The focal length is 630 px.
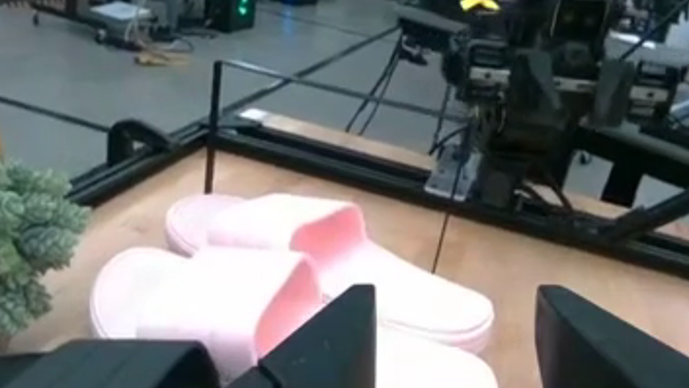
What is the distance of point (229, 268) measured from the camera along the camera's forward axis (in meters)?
0.362

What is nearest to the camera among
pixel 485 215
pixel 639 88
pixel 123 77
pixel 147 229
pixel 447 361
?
pixel 447 361

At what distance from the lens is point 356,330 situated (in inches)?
3.38

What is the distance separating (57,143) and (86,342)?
2.627 m

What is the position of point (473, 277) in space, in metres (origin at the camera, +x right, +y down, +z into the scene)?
(0.127, 0.083, 0.611)

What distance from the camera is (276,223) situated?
43.3cm

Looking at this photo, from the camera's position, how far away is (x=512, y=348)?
1.688 feet

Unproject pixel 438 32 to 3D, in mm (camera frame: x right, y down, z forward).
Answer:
(167, -285, 1111)

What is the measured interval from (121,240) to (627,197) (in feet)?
2.596

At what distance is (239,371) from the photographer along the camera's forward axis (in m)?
0.321

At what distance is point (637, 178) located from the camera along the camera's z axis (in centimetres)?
100.4

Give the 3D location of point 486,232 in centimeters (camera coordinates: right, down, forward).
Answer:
(16.4, 4.5, 71.1)

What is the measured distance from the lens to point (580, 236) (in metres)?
0.709

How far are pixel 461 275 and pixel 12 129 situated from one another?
2633mm

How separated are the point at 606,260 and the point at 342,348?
68.8 centimetres

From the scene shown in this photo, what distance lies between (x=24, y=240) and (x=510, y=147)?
1.657ft

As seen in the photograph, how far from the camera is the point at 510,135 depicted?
27.22 inches

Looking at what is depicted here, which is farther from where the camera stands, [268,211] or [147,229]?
[147,229]

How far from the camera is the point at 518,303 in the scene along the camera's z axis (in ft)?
1.908

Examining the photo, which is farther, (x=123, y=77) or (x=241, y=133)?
(x=123, y=77)

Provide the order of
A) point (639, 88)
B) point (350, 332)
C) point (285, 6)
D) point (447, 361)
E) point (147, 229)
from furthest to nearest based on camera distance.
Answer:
1. point (285, 6)
2. point (147, 229)
3. point (639, 88)
4. point (447, 361)
5. point (350, 332)

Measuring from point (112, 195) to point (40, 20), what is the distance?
173.35 inches
